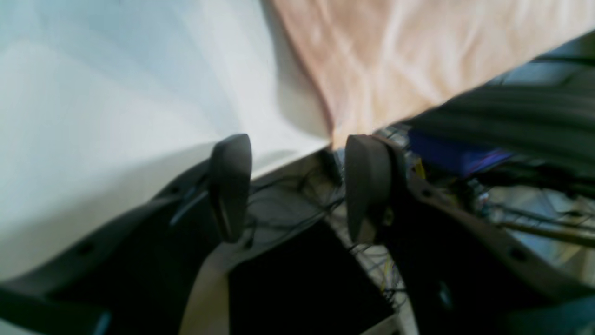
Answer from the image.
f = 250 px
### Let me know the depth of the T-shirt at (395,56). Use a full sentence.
The z-distance from the camera to the T-shirt at (395,56) is 13.3 cm.

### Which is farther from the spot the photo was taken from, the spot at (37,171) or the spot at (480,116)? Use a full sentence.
Of the spot at (37,171) and the spot at (480,116), the one with the larger depth is the spot at (480,116).

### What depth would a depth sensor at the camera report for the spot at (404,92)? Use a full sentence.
The picture puts the spot at (404,92) at a depth of 14.1 cm.

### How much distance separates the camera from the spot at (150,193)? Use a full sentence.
Seen from the camera, the spot at (150,193) lies at a depth of 11.8 cm.

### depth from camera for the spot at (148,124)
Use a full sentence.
The range from the camera to the spot at (148,124) is 10.9 cm.

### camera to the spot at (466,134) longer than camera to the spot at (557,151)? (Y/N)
Y

